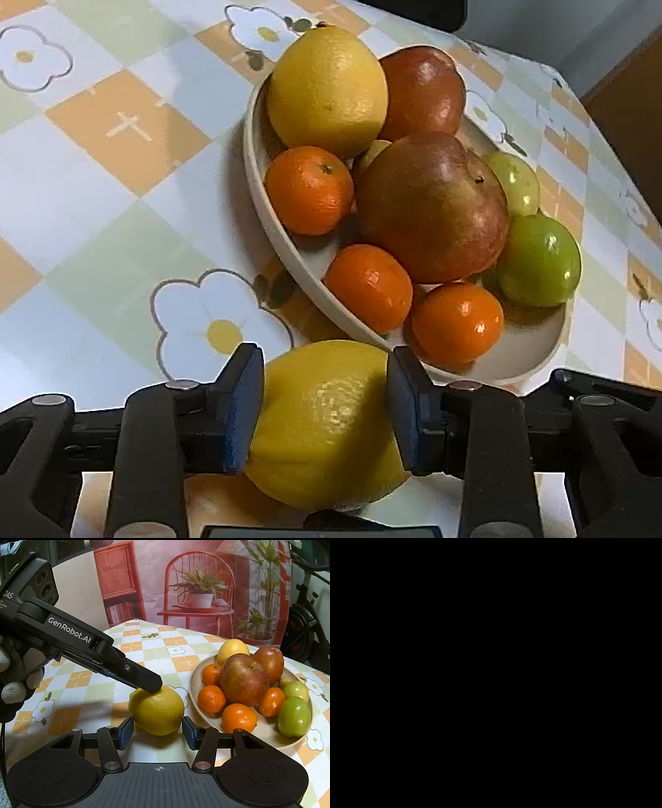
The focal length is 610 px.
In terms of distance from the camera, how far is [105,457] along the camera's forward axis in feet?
0.303

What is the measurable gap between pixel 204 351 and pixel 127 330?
0.029 metres

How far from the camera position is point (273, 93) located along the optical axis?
0.855 feet

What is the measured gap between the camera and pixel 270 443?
16.2cm

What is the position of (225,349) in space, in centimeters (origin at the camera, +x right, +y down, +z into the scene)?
(-3.8, 2.9, 21.6)

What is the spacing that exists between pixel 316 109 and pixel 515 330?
0.150m

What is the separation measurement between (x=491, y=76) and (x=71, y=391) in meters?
0.450

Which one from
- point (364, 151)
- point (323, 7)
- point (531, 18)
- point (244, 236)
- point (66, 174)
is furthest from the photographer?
point (531, 18)

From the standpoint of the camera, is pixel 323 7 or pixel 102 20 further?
pixel 323 7

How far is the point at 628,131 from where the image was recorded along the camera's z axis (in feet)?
2.793

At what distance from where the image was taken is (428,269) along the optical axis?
9.67 inches

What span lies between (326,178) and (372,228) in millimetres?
27

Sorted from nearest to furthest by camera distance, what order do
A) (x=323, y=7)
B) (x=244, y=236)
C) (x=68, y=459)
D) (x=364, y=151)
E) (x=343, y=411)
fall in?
(x=68, y=459), (x=343, y=411), (x=244, y=236), (x=364, y=151), (x=323, y=7)

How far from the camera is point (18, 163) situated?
0.203 metres

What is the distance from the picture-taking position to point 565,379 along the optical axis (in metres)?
0.219

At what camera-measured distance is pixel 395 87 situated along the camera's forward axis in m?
0.290

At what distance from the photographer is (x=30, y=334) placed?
0.576 feet

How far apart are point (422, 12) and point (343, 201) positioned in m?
1.070

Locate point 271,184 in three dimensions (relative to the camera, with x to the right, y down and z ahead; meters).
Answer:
(-0.024, -0.034, 0.243)

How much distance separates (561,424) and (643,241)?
1.534 ft

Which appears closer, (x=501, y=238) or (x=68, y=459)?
(x=68, y=459)

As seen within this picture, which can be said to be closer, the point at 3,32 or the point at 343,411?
the point at 343,411

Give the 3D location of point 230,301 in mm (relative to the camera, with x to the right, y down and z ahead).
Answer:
(-38, 12, 228)
